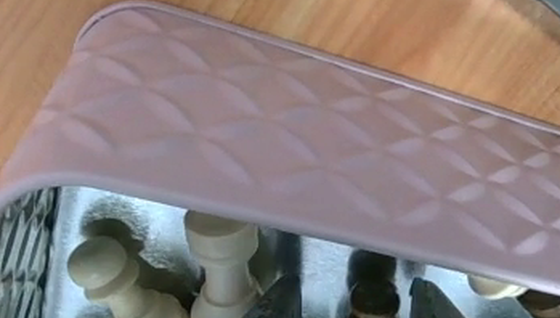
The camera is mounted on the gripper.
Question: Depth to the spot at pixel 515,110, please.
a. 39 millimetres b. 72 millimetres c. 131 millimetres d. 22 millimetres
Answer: c

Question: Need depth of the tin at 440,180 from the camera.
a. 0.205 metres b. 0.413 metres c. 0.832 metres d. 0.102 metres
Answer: d

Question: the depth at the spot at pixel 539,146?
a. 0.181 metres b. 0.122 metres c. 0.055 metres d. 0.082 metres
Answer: b

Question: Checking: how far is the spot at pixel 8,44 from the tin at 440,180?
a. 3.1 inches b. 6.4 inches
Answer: a

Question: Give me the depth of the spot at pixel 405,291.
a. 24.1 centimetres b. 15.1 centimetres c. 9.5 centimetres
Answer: b

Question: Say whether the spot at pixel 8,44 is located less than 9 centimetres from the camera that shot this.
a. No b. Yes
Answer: a

